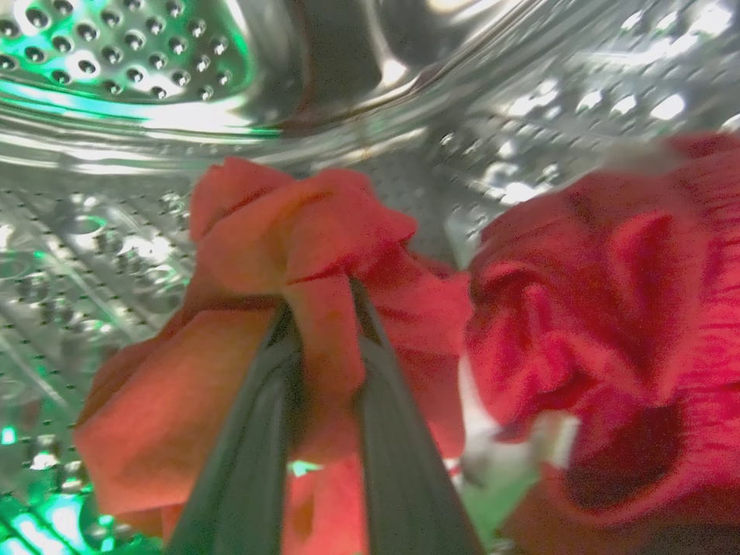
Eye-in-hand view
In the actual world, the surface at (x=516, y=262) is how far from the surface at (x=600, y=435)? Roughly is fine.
0.08 meters
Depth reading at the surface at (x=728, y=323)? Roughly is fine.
0.14 meters
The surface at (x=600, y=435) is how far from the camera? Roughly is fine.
0.15 meters
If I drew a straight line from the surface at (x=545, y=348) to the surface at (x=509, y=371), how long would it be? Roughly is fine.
0.02 meters
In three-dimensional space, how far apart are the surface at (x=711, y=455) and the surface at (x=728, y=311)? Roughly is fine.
0.05 meters
